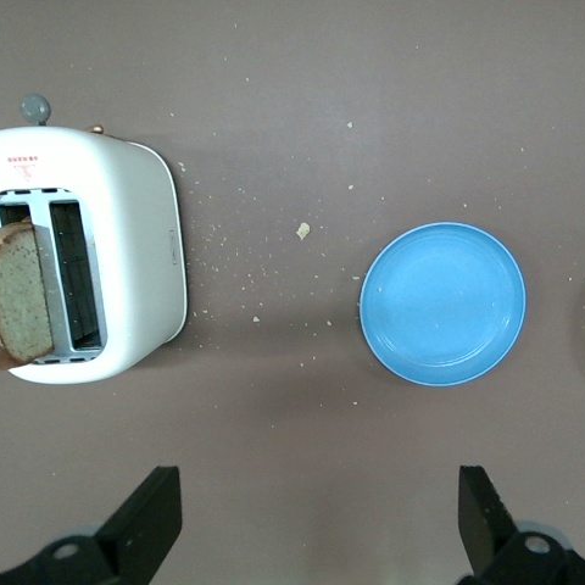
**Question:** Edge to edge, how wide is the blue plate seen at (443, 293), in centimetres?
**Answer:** 19.9

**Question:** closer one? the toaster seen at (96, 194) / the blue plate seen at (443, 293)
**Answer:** toaster

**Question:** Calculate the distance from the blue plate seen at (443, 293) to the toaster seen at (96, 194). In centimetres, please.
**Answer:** 38.3

